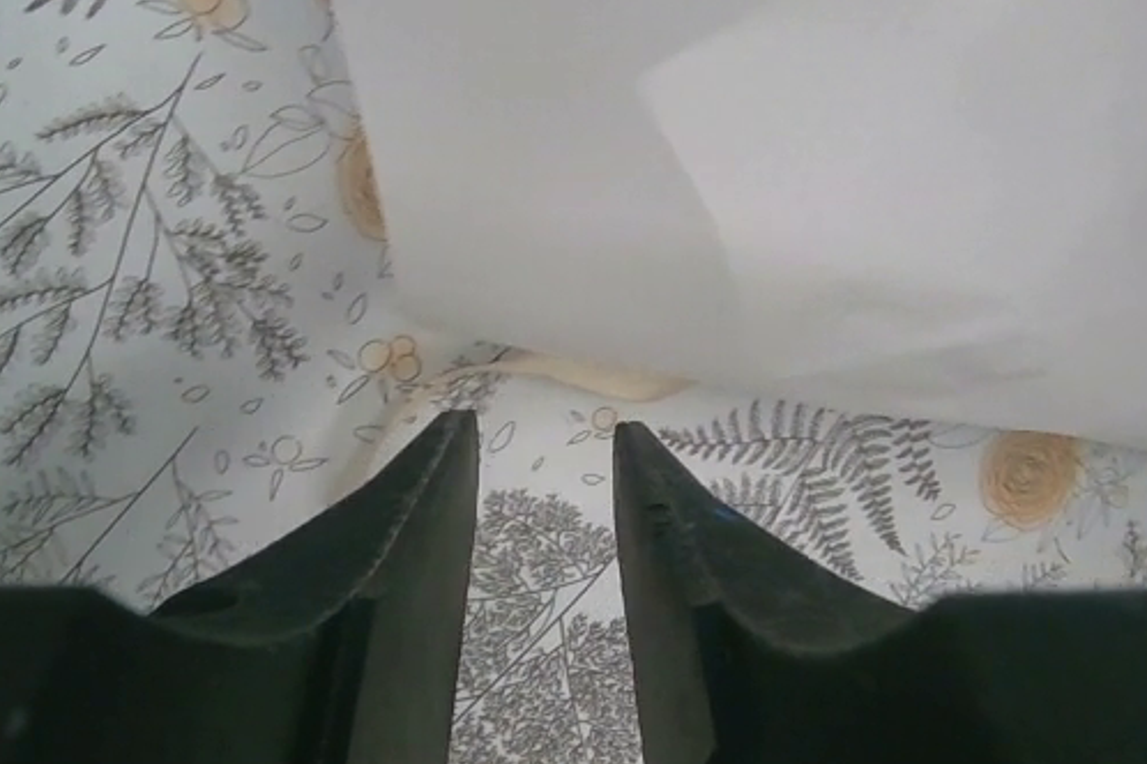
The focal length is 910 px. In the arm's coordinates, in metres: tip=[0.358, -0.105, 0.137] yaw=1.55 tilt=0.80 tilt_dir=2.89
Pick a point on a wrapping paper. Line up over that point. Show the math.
Wrapping paper: pixel (224, 452)
Spot straight below the gripper: (450, 348)
Offset right in the image ≈ -0.064 m
Offset up in the image ≈ -0.028 m
Image right, in the arm's axes = (cos(yaw), sin(yaw)) = (cos(1.55), sin(1.55)) = (0.021, 1.000)
Image up, in the arm's axes = (-sin(yaw), cos(yaw)) = (-1.000, 0.021)
Move = offset right · image right + offset up · image up = -0.064 · (0.021, 1.000) + (-0.028) · (-1.000, 0.021) = (0.027, -0.065) m
Goal = tip + move = (0.358, -0.105) + (0.027, -0.065) = (0.385, -0.170) m
Distance to move = √(0.027² + (-0.065)²) = 0.070 m
Lined up before the move (within 0.02 m)? 0.070 ≥ 0.02, so no
